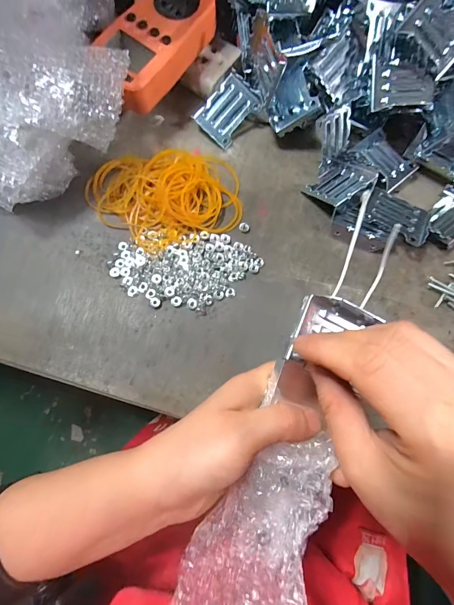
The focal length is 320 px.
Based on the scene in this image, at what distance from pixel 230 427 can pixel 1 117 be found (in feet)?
0.875

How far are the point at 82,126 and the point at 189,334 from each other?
7.29 inches

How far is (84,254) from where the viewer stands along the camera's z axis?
29.4 centimetres

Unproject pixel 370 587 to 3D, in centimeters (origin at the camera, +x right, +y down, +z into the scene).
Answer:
(16.3, 32.3, 36.6)

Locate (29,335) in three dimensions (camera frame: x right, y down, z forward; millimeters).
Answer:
(-169, 28, 276)

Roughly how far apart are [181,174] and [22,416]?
998 mm

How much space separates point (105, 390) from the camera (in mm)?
262

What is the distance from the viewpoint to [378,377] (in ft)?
0.421

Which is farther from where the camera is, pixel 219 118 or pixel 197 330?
pixel 219 118

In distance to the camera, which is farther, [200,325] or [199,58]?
[199,58]

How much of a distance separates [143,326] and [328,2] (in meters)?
0.375

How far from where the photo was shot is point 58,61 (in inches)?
9.47

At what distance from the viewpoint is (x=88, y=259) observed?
294 millimetres

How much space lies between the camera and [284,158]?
1.099 feet

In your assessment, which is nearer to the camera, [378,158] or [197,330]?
[197,330]

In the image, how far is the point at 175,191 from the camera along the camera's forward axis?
0.298 meters

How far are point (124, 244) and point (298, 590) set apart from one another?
0.276 metres

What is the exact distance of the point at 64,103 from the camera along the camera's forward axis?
0.239 metres

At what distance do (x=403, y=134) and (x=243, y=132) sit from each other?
0.553 ft

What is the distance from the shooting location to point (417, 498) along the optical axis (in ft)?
0.434

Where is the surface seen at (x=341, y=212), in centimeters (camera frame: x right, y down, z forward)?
(10.9, -8.5, 30.4)
